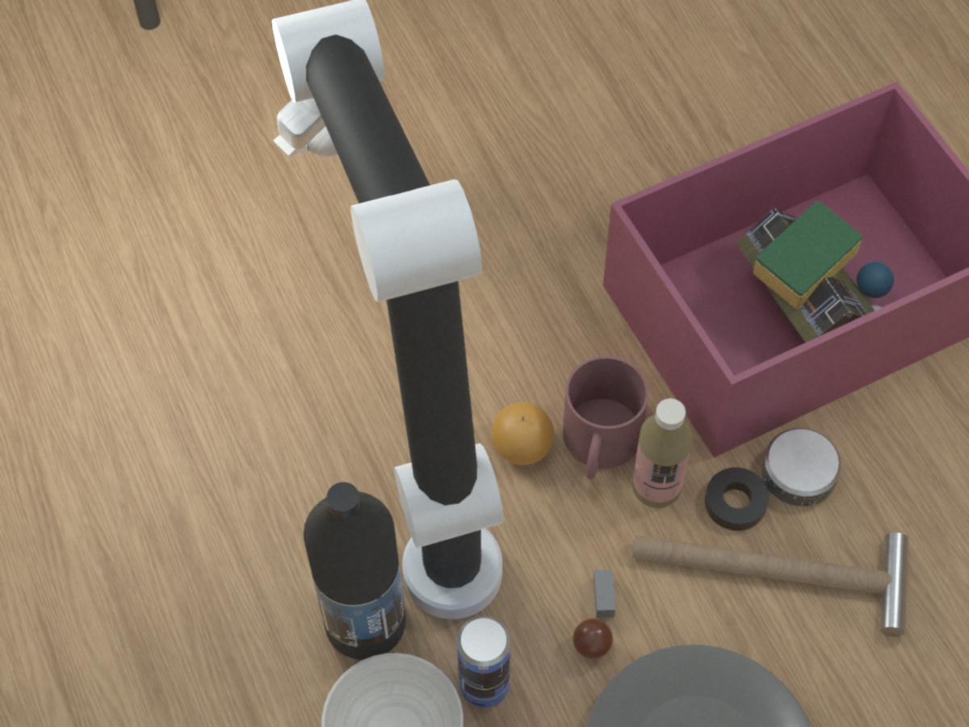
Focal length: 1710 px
the bottle at (x=356, y=572) distance from lens: 1.6 metres
range the block at (x=604, y=594) to the ball at (x=874, y=279): 0.5 metres
camera range to the spot at pixel (x=824, y=76): 2.2 metres
the ball at (x=874, y=279) range from camera: 2.0 metres
